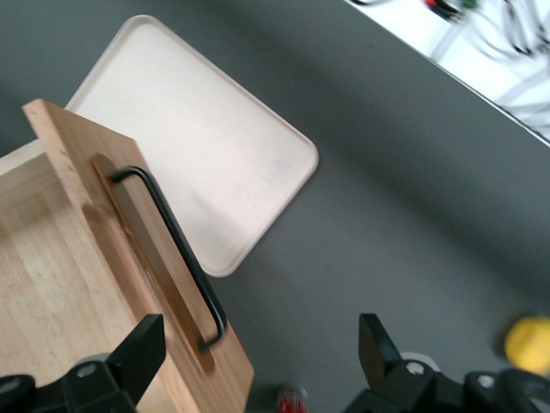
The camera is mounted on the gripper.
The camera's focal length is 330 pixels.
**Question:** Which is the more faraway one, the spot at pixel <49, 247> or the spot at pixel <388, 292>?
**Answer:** spot at pixel <388, 292>

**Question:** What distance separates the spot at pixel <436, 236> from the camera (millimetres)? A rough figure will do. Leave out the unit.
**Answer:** 524

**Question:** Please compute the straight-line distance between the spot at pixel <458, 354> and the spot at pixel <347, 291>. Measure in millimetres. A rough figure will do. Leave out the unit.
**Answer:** 205

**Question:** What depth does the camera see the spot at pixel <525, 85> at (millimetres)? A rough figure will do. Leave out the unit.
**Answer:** 512

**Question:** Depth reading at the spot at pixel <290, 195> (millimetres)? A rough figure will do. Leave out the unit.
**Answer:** 533

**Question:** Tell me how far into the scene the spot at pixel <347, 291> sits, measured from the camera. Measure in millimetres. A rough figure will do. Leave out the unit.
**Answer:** 536

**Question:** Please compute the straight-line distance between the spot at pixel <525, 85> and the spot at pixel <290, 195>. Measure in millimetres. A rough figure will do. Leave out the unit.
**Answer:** 405

